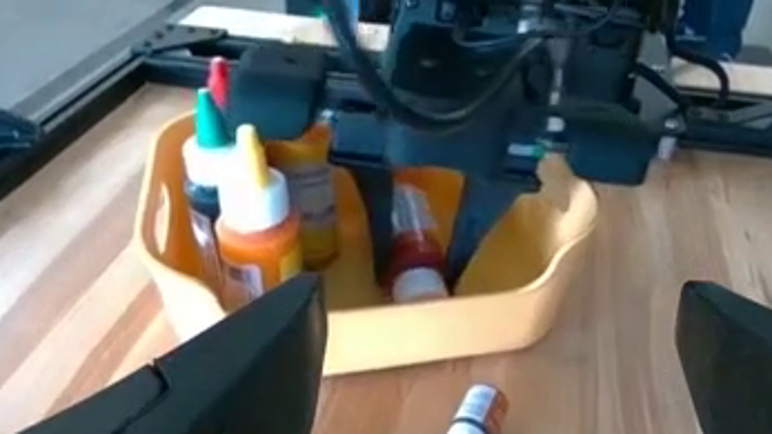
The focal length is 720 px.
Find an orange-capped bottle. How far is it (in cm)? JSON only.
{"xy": [256, 228], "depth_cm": 29.3}
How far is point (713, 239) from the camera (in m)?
0.448
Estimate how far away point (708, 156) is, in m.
0.537
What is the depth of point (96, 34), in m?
2.830
